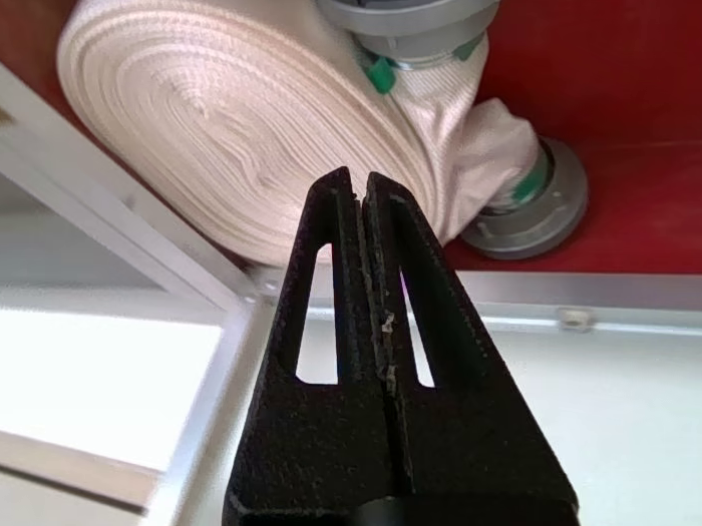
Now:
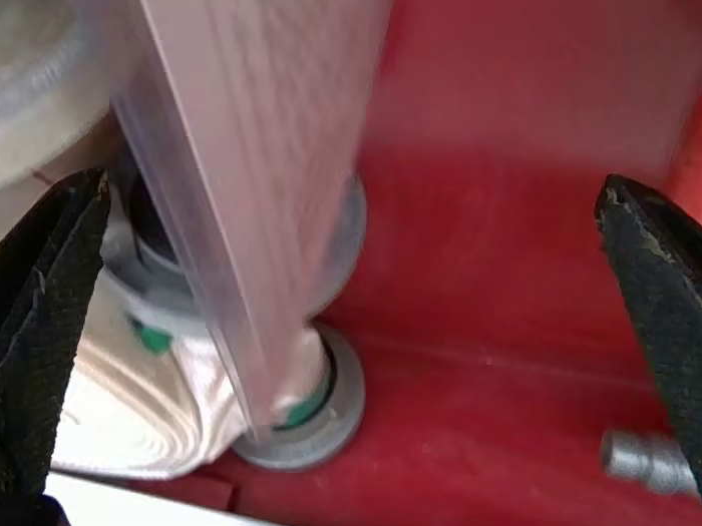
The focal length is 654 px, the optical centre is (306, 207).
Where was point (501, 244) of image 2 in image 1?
out of view
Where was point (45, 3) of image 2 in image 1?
out of view
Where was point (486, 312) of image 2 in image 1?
[693, 75]
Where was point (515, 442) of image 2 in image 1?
out of view
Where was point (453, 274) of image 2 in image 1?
[646, 35]
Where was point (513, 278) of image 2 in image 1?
out of view
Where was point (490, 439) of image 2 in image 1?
out of view
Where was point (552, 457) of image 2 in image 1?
out of view
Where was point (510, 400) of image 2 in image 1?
out of view
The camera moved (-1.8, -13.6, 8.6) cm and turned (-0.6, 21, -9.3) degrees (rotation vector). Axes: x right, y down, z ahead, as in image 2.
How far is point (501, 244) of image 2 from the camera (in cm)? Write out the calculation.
In image 1: out of view, so can't triangulate
Estimated depth ≈ 36.5 cm
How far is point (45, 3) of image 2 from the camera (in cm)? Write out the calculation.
In image 1: out of view, so can't triangulate
Estimated depth ≈ 15.5 cm
